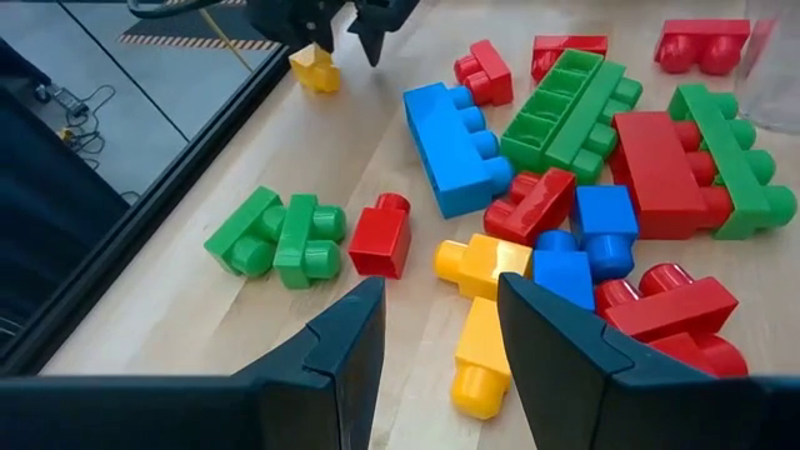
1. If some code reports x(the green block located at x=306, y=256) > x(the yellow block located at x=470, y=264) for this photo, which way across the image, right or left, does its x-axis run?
left
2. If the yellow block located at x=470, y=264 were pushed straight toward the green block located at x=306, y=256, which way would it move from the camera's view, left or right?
left
